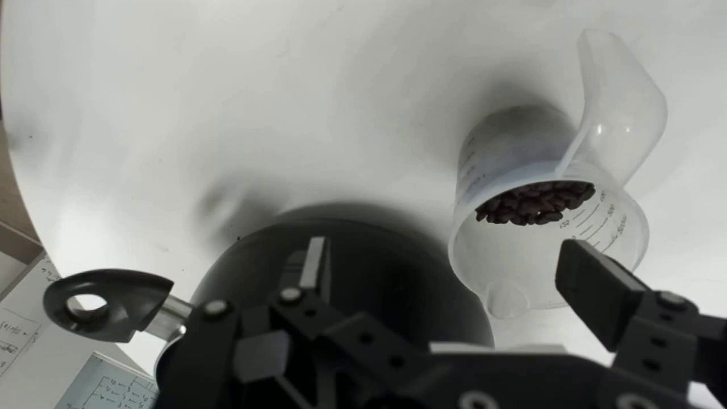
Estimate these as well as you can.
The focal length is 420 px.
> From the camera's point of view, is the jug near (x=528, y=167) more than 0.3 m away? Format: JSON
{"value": false}
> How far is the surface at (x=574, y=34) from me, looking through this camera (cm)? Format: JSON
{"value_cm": 21.4}
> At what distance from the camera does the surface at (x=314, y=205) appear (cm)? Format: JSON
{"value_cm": 31.5}
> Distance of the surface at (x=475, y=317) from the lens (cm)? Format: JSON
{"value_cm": 29.2}
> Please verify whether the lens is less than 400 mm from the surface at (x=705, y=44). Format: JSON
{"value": true}
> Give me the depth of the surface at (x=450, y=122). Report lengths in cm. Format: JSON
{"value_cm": 25.5}
